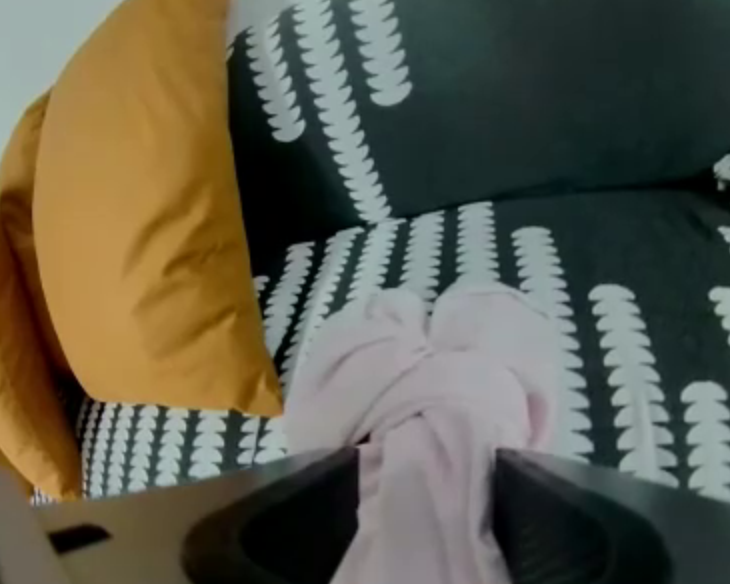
> The rounded dark backrest near (547, 61) closer than the surface at (525, 161)? Write 1 for yes and 0 for no.
1
> The surface at (677, 189) closer than the surface at (681, 105)? Write 1 for yes and 0 for no.
0
> The seat near (645, 321) closer than the surface at (553, 165)? Write 1 for yes and 0 for no.
1
> What is the distance between the camera and the surface at (479, 193)? Report lengths in metres. Reply in plain English.
Somewhere near 0.372m.
> depth of the surface at (379, 153)
Report lengths in metres. Reply in plain English.
Approximately 0.369m.
> At what distance from the camera does the surface at (653, 87) appear? Report lengths in metres. Reply in plain English.
Somewhere near 0.209m.
> Tell me how far it is between the seat near (645, 321) and the rounded dark backrest near (547, 61). Report lengths in metres. Reply in plain English.
Around 0.295m, point to point.
